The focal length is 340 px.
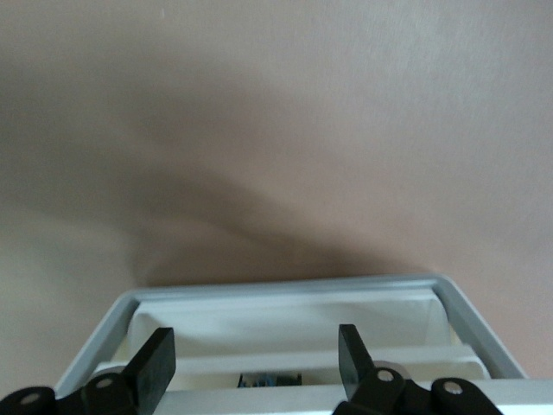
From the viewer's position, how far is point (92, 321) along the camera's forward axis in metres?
0.325

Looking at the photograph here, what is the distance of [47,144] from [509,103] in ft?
1.091

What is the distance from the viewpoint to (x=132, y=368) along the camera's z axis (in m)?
0.117

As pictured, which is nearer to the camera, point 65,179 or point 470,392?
point 470,392

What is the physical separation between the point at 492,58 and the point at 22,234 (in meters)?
0.385

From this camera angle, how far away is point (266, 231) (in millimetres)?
275

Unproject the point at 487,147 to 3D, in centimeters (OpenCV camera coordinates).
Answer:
(15.0, -4.6, 23.9)

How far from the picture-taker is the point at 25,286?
31.0cm

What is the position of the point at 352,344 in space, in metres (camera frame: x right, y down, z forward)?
(0.029, 0.053, 0.132)

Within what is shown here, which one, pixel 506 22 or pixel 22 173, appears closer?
pixel 506 22

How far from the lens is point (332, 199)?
26.1 cm

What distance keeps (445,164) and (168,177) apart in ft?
0.685

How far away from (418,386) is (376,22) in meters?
0.203

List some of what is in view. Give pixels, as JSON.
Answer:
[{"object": "drawer fronts", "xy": [285, 333]}]

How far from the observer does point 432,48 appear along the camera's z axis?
21.3 centimetres

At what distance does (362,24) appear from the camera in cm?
20.9

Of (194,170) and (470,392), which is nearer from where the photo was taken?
(470,392)

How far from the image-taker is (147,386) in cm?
12.2
